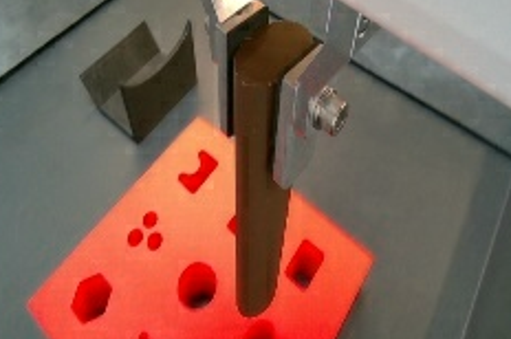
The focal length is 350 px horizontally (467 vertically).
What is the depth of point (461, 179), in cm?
42.8
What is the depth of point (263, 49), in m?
0.128
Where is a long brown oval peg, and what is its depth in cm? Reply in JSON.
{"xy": [261, 62], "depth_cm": 12.4}
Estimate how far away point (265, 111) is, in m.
0.126
